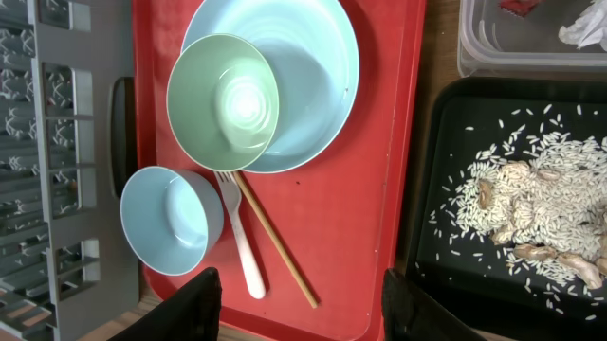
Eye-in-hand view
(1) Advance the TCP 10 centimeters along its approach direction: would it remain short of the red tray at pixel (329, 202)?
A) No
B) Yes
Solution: B
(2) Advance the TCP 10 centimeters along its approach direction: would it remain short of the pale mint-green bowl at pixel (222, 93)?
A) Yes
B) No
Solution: A
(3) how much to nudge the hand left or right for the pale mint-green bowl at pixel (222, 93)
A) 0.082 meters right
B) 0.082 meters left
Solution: B
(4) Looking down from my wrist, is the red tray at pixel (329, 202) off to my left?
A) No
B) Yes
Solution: A
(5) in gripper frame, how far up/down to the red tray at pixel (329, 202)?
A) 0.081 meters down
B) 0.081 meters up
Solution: A
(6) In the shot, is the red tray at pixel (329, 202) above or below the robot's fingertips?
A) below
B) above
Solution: B
